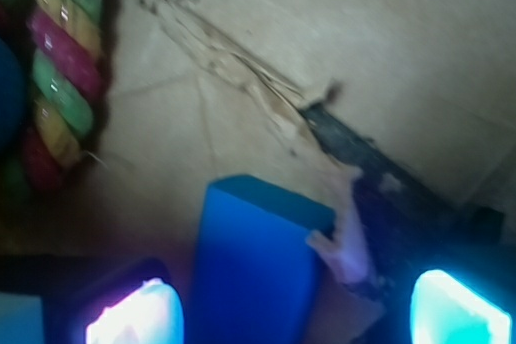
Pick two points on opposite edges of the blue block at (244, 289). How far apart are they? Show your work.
Real size ≈ 3.3 cm
Endpoints: (193, 280), (312, 303)
Size in pixels = √((312 - 193)² + (303 - 280)²) = 121 px
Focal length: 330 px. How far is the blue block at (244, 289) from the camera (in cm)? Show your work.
Depth = focal length × real size / size in pixels = 330 × 3.3 / 121 = 9.0 cm
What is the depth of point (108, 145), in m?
0.107
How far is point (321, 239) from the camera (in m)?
0.078
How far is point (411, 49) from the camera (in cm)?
8.3
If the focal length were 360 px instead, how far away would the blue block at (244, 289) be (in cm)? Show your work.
Depth = focal length × real size / size in pixels = 360 × 3.3 / 121 = 9.8 cm
